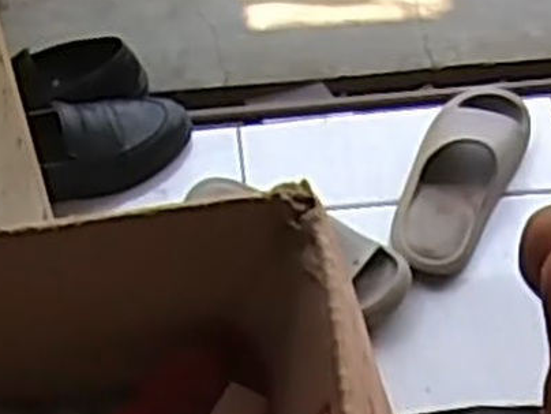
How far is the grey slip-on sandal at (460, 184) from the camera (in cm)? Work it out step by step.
Edges: (508, 90), (411, 271)
Real size ≈ 23.9 cm
Apparent size = sqrt((508 - 411)^2 + (271 - 90)^2) = 205 px
Focal length ≈ 1040 px
Depth = focal length * real size / apparent size = 1040 * 23.9 / 205 = 121.2 cm
